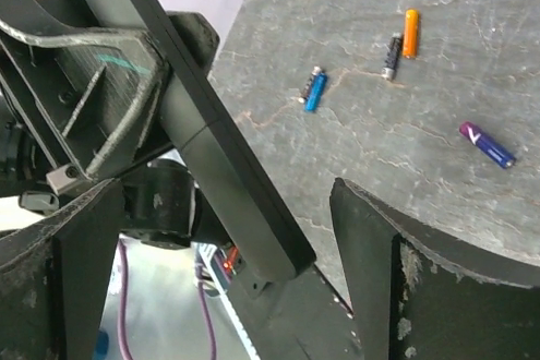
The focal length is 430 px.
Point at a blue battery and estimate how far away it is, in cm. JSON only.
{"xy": [469, 130], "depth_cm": 30.5}
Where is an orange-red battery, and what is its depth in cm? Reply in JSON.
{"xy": [411, 15], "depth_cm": 37.1}
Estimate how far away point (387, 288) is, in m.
0.097
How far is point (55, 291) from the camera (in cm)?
9.1
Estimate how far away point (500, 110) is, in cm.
29.8
